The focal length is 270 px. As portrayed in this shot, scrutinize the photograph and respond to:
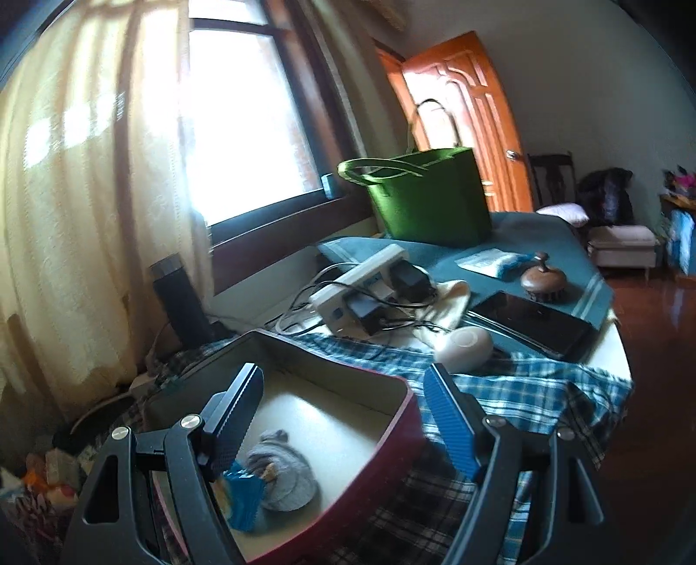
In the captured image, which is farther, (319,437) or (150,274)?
(150,274)

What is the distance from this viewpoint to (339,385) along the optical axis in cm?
23.5

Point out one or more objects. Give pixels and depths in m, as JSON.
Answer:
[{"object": "dark tablet", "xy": [535, 322], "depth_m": 0.262}, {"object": "green tote bag", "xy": [430, 200], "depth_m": 0.577}, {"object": "grey rolled cloth", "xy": [282, 474], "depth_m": 0.142}, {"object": "blue packet", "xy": [243, 496], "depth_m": 0.124}, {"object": "wooden brush", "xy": [541, 278], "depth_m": 0.297}, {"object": "black cylinder", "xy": [178, 300], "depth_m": 0.386}]

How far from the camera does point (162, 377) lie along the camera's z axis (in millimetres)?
344

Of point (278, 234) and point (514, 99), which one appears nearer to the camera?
point (278, 234)

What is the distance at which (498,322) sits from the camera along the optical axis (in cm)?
29.3

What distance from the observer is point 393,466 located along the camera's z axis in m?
0.13

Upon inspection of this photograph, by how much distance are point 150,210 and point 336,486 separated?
0.53m

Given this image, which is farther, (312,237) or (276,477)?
(312,237)

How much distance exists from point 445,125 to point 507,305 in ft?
6.22

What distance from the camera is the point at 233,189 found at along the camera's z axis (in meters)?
0.80

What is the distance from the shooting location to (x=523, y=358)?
230 millimetres

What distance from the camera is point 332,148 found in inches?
38.66

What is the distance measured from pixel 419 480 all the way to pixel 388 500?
25 mm

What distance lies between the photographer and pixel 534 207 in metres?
1.49

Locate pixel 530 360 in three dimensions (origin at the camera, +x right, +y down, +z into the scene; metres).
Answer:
(0.195, 0.066, 0.222)

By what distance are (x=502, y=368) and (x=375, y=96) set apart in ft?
3.61

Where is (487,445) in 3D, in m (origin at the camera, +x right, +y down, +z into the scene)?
(0.046, 0.047, 0.066)
